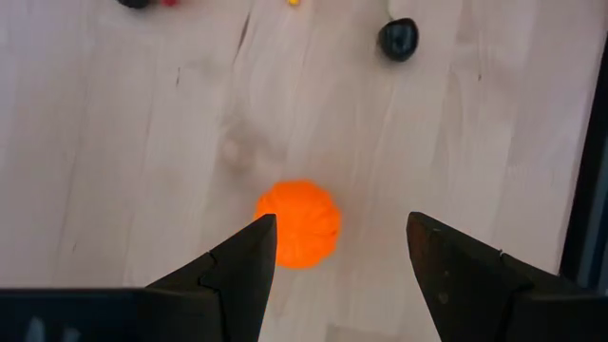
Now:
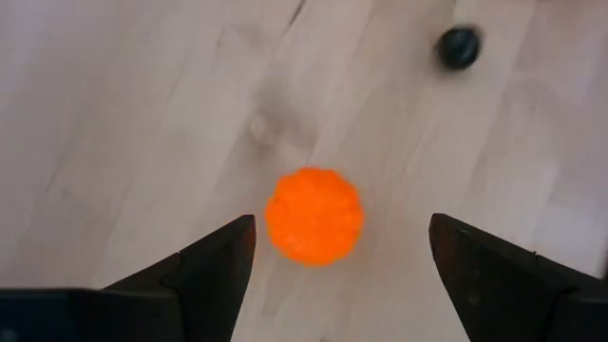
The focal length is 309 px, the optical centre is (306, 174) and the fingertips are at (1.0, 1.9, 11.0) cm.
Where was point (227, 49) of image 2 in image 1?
[187, 85]
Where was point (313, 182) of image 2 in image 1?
[289, 195]
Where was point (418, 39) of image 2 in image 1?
[360, 37]
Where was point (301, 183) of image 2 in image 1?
[278, 198]
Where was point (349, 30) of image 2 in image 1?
[295, 43]
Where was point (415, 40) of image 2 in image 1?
[357, 38]
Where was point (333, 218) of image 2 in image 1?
[311, 225]
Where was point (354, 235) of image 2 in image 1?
[334, 235]
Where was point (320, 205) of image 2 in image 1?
[298, 215]
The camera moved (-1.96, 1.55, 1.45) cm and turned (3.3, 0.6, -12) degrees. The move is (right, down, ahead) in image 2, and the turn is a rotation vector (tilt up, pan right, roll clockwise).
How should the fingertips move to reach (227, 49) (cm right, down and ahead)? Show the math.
Match in image 1: (187, 85)
Lens distortion: small
With the camera's turn undone = (187, 85) rotated by (-3.3, -0.6, 12) degrees = (204, 81)
Shift in y = 81 - 49 = 32 px
Pixels from centre = 81 - 174 = -93 px
Depth = (focal length * move down - pixels from centre * move ahead) / shift = (309 * 1.55 - (-93) * 1.45) / 32 = (478.95 - (-134.85)) / 32 = 613.8 / 32 = 19.2 cm
Right of the camera = (x - centre x) * depth / focal length = (227 - 306) * 19.2 / 309 = -4.9 cm
Down from the camera = (y - centre y) * depth / focal length = (49 - 174) * 19.2 / 309 = -7.8 cm
Offset = (right, down, depth) - fingertips = (-4.9, -7.8, 19.2) - (1.0, 1.9, 11.0) = (-5.9, -9.7, 8.2) cm
Between the fingers? no
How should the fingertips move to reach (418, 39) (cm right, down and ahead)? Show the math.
Match in image 1: (360, 37)
Lens distortion: small
With the camera's turn undone = (360, 37) rotated by (-3.3, -0.6, 12) degrees = (380, 71)
Shift in x = 380 - 418 = -38 px
Pixels from centre = 380 - 306 = 74 px
Depth = (focal length * move right - pixels from centre * move ahead) / shift = (309 * (-1.96) - 74 * 1.45) / (-38) = (-605.64 - 107.3) / (-38) = -712.94 / (-38) = 18.8 cm
Right of the camera = (x - centre x) * depth / focal length = (418 - 306) * 18.8 / 309 = 6.8 cm
Down from the camera = (y - centre y) * depth / focal length = (39 - 174) * 18.8 / 309 = -8.2 cm
Offset = (right, down, depth) - fingertips = (6.8, -8.2, 18.8) - (1.0, 1.9, 11.0) = (5.8, -10.1, 7.8) cm
Between the fingers? no
